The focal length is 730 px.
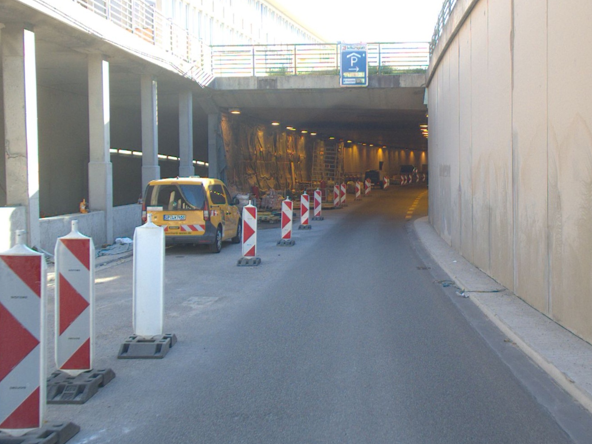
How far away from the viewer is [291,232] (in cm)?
2436

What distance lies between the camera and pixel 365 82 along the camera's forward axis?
2788cm

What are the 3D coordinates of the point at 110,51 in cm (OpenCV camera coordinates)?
(-468, -411, 1874)

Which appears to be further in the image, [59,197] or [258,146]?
[258,146]

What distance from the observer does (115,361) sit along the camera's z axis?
6894 mm

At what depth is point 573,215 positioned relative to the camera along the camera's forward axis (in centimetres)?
758

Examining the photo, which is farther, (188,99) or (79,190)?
(79,190)

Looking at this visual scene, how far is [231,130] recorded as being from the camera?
109ft

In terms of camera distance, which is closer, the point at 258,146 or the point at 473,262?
the point at 473,262

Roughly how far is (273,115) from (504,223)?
2500 cm

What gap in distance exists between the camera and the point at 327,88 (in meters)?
28.5

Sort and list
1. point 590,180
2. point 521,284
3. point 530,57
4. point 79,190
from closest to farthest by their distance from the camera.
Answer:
point 590,180, point 530,57, point 521,284, point 79,190

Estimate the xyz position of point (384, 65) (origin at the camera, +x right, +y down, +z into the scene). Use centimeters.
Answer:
(382, -647, 3113)

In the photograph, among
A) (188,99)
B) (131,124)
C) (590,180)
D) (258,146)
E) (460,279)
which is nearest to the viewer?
(590,180)

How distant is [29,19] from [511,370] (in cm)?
1193

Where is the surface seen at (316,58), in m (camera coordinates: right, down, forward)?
(0.95, -7.34, 34.12)

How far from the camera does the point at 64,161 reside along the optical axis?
27774 millimetres

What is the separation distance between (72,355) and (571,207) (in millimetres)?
5156

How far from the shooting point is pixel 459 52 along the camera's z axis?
16.3m

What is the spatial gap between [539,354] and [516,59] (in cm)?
474

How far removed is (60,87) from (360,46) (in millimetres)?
11184

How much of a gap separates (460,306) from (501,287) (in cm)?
141

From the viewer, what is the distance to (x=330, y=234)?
23601 mm
